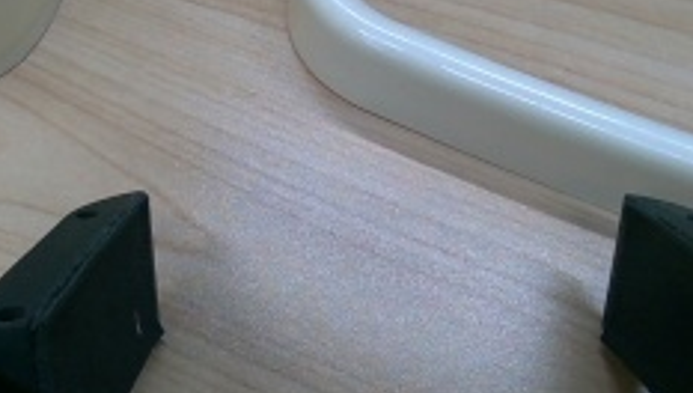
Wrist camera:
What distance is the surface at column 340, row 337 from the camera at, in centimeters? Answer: 10.4 centimeters.
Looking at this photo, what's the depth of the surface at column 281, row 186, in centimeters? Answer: 11.7 centimeters.
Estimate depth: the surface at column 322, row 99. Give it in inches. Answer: 5.0 inches.
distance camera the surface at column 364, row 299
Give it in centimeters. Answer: 10.7 centimeters.
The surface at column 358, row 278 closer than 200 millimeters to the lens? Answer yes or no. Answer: Yes.
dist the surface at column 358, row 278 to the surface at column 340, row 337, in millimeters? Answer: 11 millimeters.
